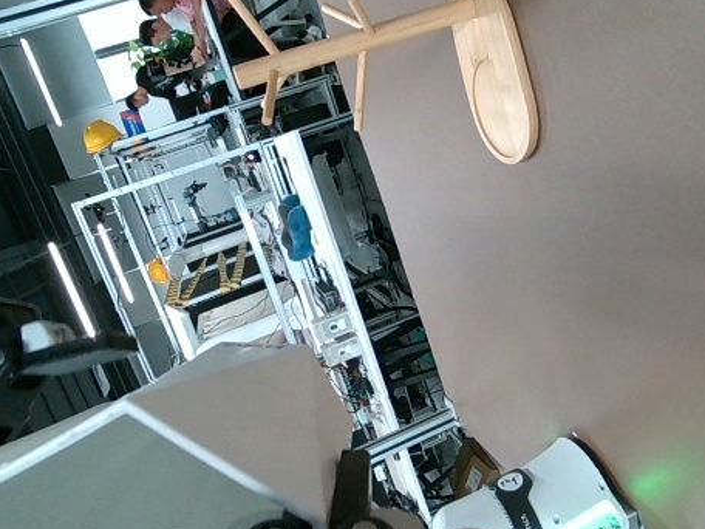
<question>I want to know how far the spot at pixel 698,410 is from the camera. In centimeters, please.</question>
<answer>Roughly 57.0 cm.</answer>
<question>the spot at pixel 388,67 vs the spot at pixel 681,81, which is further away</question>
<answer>The spot at pixel 388,67.</answer>
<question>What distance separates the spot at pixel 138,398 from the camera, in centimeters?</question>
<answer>Roughly 16.6 cm.</answer>
